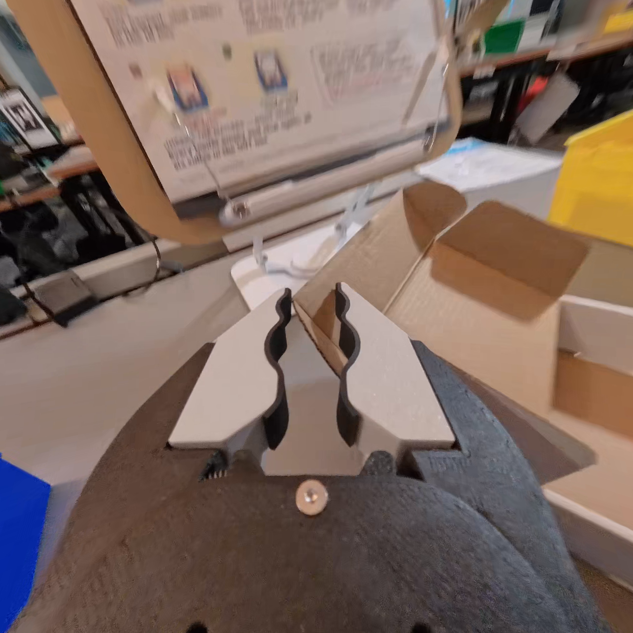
Is the camera closer to the point at (15, 216) than to the point at (56, 1)? Write 1 for yes and 0 for no.
=> 0
Looking at this photo, what's the depth of the point at (482, 99)? Roughly is fine.
=> approx. 168 in
Distance from camera: which is greater, the point at (496, 332) or the point at (182, 307)?
=> the point at (182, 307)
How far into the scene is the point at (121, 160), counting from the camera? Roughly is fine.
=> approx. 7 in
